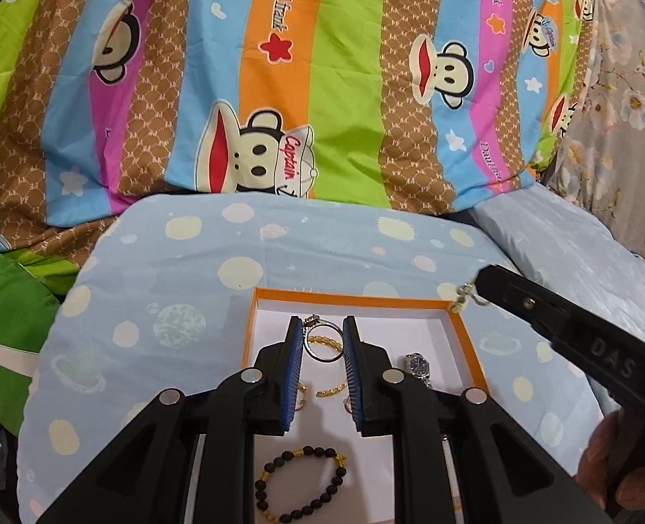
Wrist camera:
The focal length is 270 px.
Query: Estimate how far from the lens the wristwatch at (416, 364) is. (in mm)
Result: I'd estimate 232 millimeters.
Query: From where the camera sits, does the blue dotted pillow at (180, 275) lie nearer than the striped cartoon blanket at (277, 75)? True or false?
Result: True.
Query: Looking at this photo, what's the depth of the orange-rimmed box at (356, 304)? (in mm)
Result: Estimated at 261 millimeters.
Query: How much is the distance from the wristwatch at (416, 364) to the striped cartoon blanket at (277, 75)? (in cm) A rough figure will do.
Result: I get 48 centimeters.
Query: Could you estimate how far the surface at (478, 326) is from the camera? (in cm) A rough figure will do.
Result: The surface at (478, 326) sits about 29 centimeters away.
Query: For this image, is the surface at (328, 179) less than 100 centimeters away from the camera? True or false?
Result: True.
